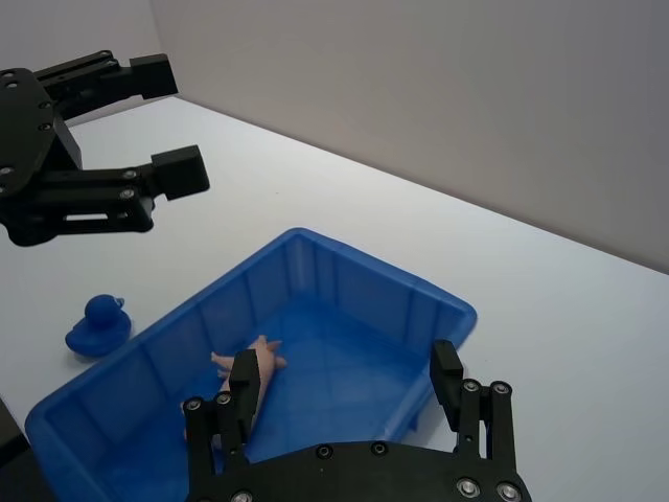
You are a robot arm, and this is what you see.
| measured depth of the surface at (78, 94) | 19.8 centimeters. |
| the surface at (251, 82) behind the surface at (551, 194) (depth) | 22.2 centimeters. |
| the surface at (358, 334) observed depth | 36.4 centimeters. |
| the surface at (347, 403) camera distance | 31.4 centimeters. |
| the surface at (521, 397) → the surface at (572, 120) length | 28.5 centimeters. |
| distance from camera to the surface at (521, 397) | 31.8 centimeters. |
| measured depth of the surface at (572, 120) | 41.8 centimeters. |
